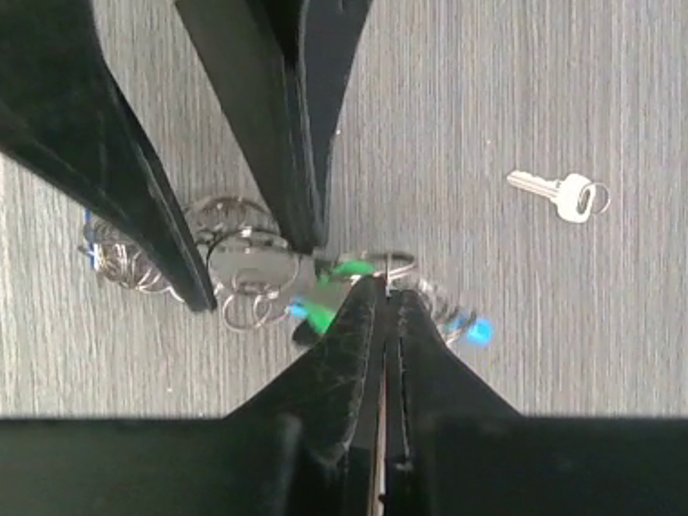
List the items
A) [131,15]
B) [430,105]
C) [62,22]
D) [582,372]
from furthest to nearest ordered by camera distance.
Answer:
[582,372] > [430,105] > [131,15] > [62,22]

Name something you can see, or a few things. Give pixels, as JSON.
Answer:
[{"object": "green key", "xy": [350, 268]}]

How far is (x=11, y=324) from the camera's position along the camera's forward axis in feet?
1.012

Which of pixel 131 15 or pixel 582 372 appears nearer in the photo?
pixel 131 15

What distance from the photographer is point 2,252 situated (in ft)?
0.996

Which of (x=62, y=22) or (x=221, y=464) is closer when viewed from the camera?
(x=221, y=464)

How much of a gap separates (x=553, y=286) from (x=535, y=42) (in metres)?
0.127

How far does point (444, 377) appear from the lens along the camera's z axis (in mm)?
94

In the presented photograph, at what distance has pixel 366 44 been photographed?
12.89 inches

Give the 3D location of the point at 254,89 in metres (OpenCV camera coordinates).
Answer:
(-0.017, -0.033, 0.140)

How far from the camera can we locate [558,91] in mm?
355

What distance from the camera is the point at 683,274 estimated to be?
0.389 meters

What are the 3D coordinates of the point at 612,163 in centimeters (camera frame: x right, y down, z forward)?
(14.5, -5.0, 36.8)

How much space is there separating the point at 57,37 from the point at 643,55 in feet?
1.148

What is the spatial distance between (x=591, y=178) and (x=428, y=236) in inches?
3.81

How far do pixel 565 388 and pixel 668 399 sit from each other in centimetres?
7.0

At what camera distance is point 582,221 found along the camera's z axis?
14.51 inches

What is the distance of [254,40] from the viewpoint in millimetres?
126
